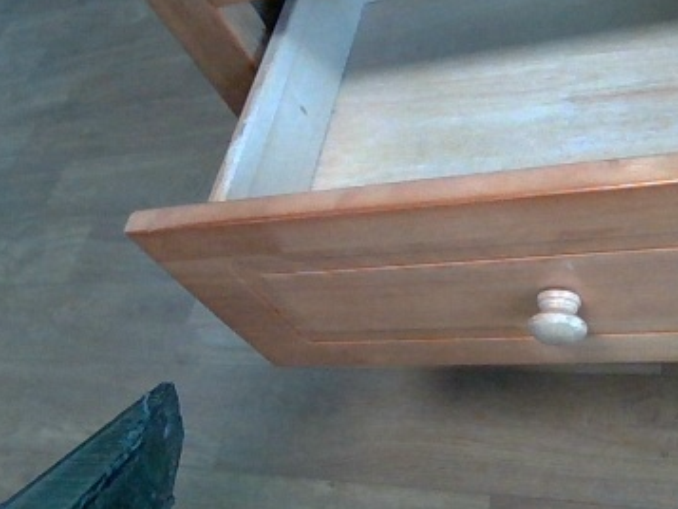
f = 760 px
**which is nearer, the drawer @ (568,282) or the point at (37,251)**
the drawer @ (568,282)

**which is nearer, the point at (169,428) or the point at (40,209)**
the point at (169,428)

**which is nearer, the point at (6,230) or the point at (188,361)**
the point at (188,361)

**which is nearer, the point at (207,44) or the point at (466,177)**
the point at (466,177)

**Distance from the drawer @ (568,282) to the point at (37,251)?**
about 932 millimeters

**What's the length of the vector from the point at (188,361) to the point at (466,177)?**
about 629 millimeters

